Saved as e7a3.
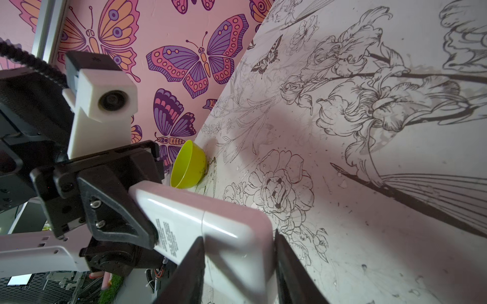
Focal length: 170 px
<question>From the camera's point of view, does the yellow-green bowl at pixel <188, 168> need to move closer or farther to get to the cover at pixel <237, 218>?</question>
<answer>closer</answer>
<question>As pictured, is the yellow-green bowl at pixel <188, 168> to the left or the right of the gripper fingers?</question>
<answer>left</answer>
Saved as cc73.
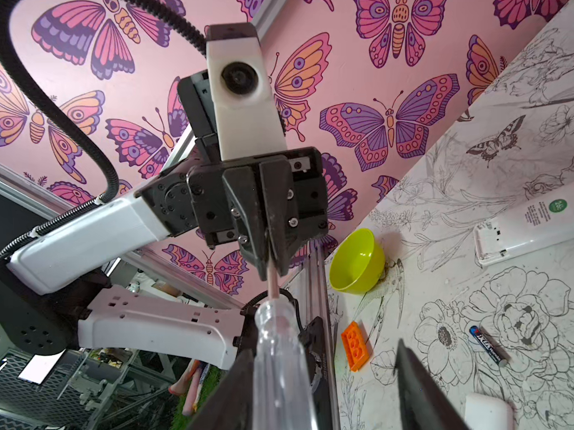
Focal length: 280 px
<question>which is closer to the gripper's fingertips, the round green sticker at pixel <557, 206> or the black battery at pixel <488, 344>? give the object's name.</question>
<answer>the black battery</answer>
